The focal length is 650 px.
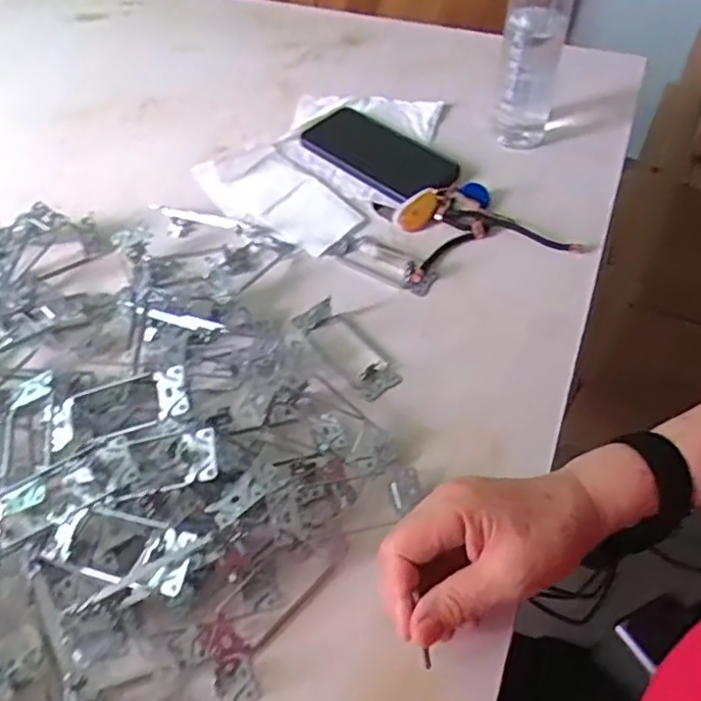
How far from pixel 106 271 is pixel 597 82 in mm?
607

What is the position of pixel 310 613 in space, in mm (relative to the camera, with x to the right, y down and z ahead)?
(-25, 163, 402)

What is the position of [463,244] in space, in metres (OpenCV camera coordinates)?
(0.102, -0.095, 0.584)

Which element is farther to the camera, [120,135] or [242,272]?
[120,135]

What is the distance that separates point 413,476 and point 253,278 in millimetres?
242

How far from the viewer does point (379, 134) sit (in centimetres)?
65.4

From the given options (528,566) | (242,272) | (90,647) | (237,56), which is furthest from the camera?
(237,56)

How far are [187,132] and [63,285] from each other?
0.232 metres

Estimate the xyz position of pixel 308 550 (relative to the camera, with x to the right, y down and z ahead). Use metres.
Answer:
(-0.027, 0.130, 0.422)

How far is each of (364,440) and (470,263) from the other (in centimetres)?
20.8

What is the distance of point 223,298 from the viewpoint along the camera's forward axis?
0.534 m

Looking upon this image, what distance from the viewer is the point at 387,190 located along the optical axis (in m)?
0.630

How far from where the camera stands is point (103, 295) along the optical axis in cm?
57.4

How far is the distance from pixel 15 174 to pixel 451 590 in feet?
2.143

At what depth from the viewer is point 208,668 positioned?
0.382m

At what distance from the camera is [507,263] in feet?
1.920

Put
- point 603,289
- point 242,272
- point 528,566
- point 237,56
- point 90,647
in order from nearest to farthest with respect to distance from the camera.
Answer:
point 528,566 < point 90,647 < point 242,272 < point 237,56 < point 603,289

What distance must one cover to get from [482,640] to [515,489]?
92 mm

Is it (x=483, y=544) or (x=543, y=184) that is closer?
(x=483, y=544)

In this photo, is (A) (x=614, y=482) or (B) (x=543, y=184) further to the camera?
(B) (x=543, y=184)

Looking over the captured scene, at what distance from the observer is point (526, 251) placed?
58.5 cm

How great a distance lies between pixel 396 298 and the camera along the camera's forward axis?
0.554 m

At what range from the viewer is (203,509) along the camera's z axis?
0.407 m
